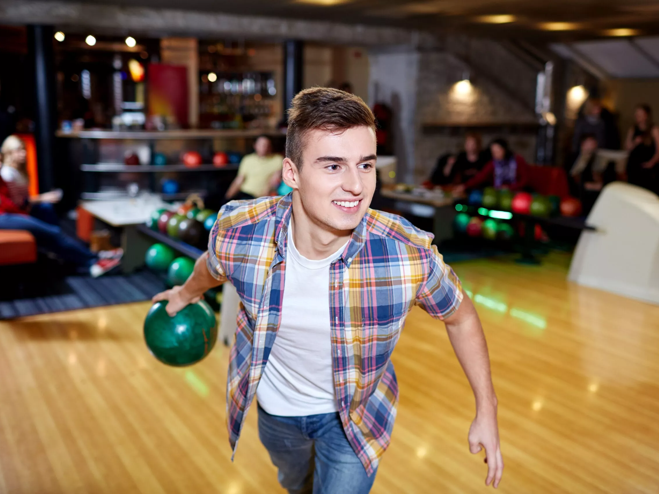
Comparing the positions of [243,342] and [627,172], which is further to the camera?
[627,172]

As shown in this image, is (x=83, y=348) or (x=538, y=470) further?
(x=83, y=348)

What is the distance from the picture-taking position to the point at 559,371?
12.3ft

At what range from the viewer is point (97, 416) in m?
3.19

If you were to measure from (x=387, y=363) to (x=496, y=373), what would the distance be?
7.17 feet

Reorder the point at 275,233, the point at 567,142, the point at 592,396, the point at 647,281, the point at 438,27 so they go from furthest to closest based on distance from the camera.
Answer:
the point at 567,142 → the point at 438,27 → the point at 647,281 → the point at 592,396 → the point at 275,233

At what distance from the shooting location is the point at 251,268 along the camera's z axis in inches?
62.9

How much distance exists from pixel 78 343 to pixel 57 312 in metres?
0.70

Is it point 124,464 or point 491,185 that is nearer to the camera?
point 124,464

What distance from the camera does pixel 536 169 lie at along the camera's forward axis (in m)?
7.25

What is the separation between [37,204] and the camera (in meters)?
5.86

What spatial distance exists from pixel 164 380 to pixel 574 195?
5686 mm

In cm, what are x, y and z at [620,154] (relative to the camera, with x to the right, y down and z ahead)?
(345, -109, 773)

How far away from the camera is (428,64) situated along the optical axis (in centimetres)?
1008

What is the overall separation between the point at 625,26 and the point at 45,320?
26.3 ft

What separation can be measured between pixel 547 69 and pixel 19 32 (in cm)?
947

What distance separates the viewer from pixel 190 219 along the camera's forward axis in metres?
4.89

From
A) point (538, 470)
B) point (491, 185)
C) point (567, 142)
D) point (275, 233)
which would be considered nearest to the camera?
point (275, 233)

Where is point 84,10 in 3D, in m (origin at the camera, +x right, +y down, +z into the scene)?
(-2.82, -2.73, 7.68)

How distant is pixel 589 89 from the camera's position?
12.2 meters

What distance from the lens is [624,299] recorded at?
5123mm

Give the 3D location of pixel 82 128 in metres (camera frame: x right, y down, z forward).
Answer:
(-3.36, -1.62, 9.06)

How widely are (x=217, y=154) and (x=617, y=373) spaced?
6545 mm
